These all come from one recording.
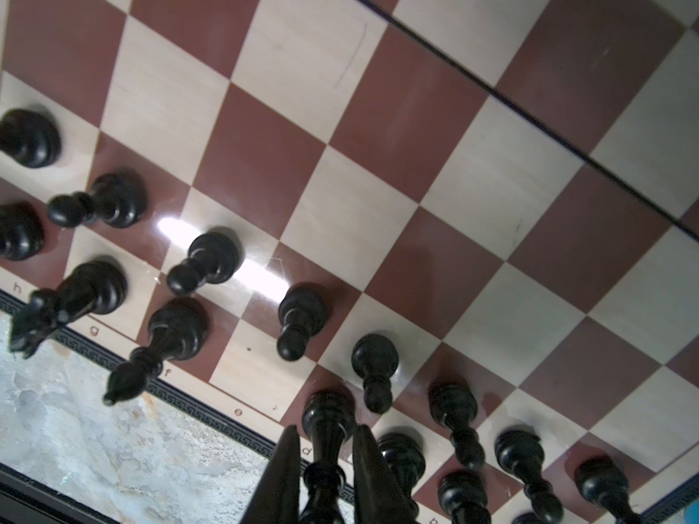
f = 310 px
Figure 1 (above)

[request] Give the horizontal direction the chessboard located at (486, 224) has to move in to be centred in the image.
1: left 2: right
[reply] 1
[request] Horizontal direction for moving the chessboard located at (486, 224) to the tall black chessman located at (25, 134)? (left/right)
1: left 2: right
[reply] 1
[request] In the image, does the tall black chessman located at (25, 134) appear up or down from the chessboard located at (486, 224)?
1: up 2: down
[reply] 1
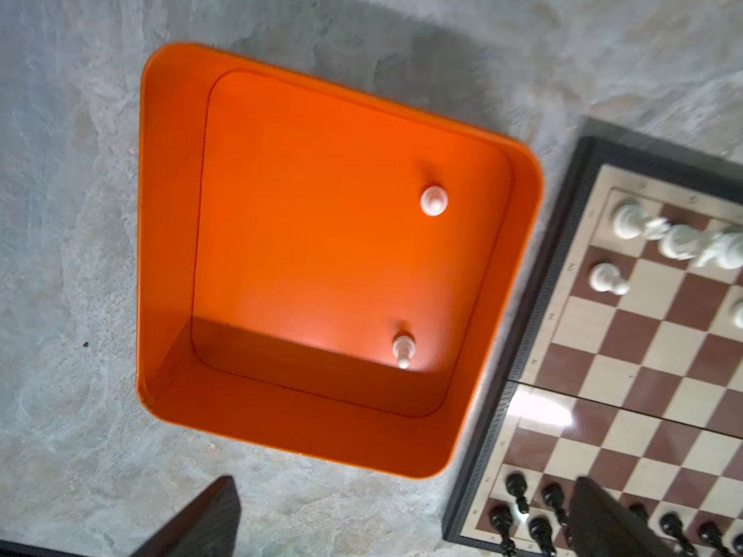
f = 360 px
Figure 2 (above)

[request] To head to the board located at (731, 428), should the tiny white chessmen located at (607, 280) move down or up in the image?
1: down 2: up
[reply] 1
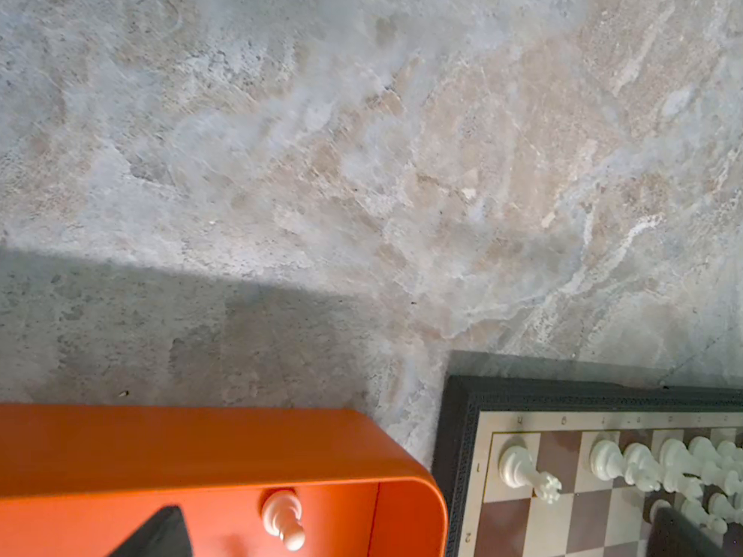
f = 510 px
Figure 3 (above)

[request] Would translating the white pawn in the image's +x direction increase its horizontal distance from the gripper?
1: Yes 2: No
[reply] 1
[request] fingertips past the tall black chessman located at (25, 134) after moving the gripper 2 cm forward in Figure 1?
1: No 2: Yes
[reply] 1
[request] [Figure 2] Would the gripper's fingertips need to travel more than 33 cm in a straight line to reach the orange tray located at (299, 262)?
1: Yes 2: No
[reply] 2
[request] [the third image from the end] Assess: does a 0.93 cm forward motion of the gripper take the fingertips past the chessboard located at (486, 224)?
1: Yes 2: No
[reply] 2
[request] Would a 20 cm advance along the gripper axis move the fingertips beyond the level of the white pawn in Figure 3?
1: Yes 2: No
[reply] 1
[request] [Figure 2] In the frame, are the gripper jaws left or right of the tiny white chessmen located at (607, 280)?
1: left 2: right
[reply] 1
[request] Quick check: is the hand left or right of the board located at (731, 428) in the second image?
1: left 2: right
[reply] 1
